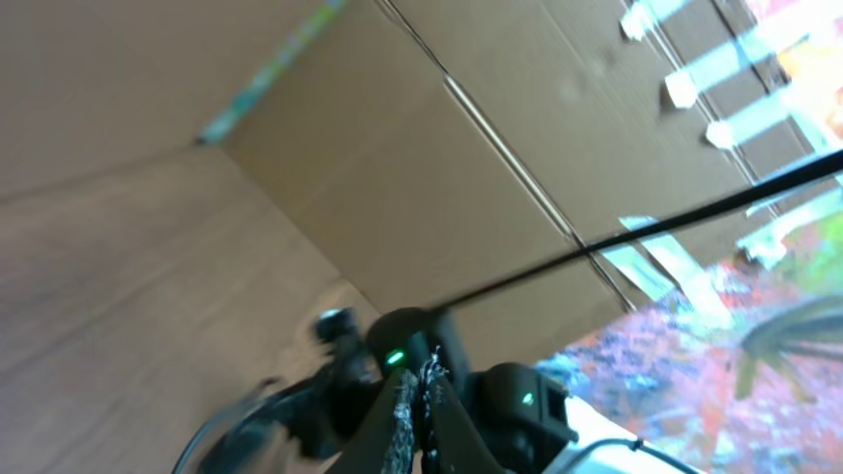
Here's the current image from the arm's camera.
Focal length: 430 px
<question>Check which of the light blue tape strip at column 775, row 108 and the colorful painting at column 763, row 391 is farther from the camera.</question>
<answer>colorful painting</answer>
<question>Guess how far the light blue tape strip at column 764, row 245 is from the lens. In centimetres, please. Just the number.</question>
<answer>81.4</answer>
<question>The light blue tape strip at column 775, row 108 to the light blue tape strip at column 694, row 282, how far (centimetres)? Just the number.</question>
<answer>34.5</answer>
